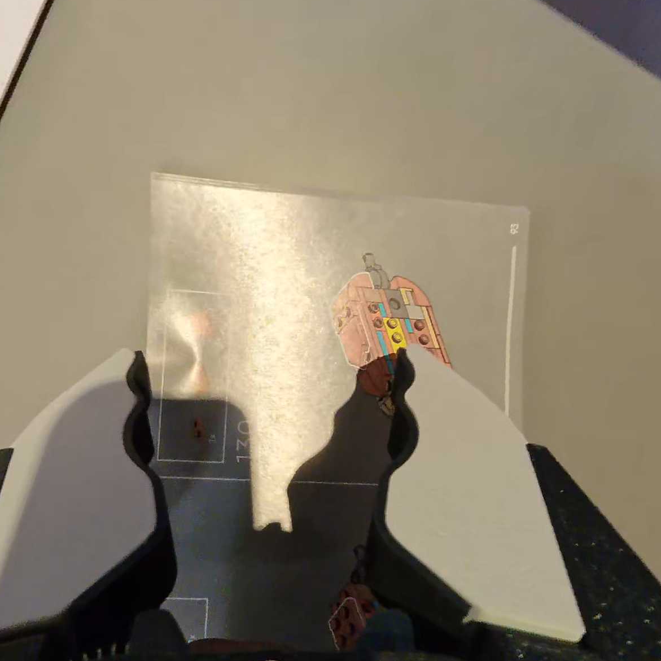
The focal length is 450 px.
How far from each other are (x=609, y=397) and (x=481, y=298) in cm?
6.0

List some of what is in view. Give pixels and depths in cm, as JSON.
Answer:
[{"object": "instruction booklet", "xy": [320, 284], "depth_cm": 15.4}, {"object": "bench", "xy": [261, 44], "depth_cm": 15.7}]

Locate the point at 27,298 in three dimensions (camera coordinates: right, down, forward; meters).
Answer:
(-0.096, -0.010, 0.135)

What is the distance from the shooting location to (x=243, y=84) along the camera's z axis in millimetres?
155

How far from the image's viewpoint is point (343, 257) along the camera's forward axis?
0.514 ft

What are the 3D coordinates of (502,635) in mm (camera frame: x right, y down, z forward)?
(22, 40, 58)

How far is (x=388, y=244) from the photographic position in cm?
16.0

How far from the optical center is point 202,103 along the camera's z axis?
0.152 m

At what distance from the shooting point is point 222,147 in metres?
0.152

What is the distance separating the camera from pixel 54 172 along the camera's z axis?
0.140 metres

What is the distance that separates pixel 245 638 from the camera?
13.9 centimetres

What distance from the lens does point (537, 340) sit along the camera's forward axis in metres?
0.171
